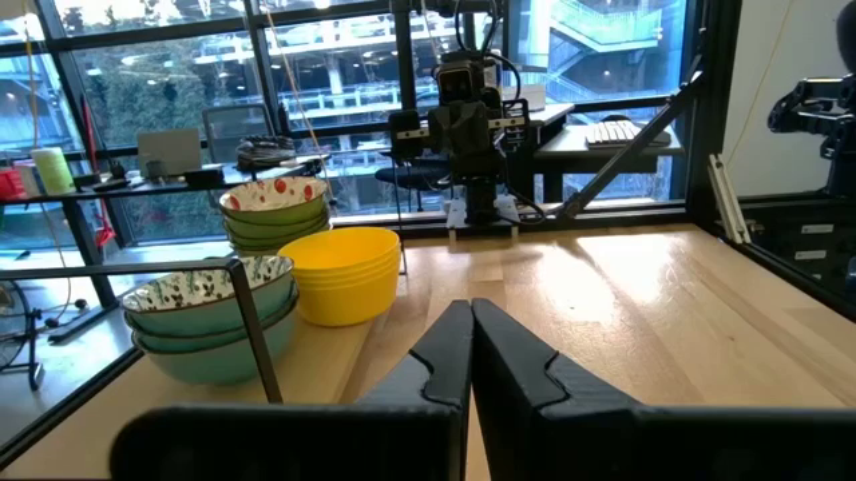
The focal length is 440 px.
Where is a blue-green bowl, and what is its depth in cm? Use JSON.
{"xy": [185, 318], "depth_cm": 27.0}
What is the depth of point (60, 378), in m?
2.015
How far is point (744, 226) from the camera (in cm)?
63.1
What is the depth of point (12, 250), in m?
3.209
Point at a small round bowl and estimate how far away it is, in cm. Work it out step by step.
Location: (269, 194)
Opposite edges: (220, 201), (324, 201)
Size in pixels = 324 - 220 = 104 px
Actual size ≈ 11.2 cm
Distance from the camera = focal length * actual size / size in pixels = 440 * 11.2 / 104 = 47.4 cm
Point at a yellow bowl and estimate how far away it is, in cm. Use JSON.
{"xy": [343, 249], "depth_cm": 45.6}
